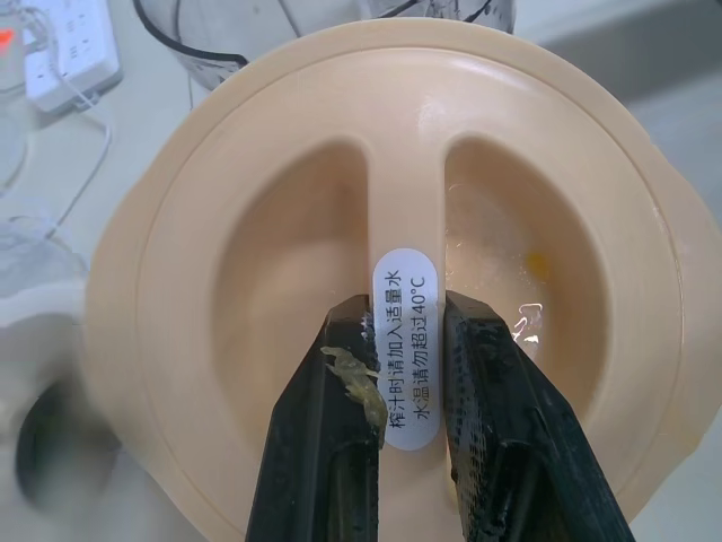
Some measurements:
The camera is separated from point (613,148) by 102 millimetres.
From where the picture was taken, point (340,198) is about 109 millimetres away.
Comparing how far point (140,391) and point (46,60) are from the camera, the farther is point (46,60).
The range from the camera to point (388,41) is 102 millimetres.
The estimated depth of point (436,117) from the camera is 99 millimetres.
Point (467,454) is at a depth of 73 millimetres.
